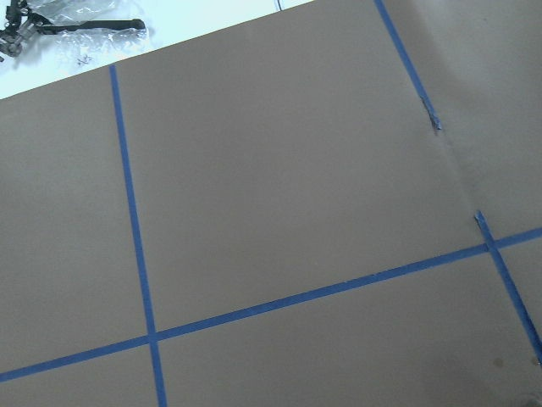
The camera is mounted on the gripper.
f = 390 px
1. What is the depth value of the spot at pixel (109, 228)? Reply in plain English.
It's 0.509 meters away.
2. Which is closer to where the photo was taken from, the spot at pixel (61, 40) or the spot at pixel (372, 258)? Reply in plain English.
The spot at pixel (372, 258).
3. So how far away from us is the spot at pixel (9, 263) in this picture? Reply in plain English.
The spot at pixel (9, 263) sits about 0.514 meters away.
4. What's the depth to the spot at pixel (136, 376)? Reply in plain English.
The camera is 0.449 meters from the spot at pixel (136, 376).
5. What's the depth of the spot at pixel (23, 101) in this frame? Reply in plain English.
About 0.589 meters from the camera.
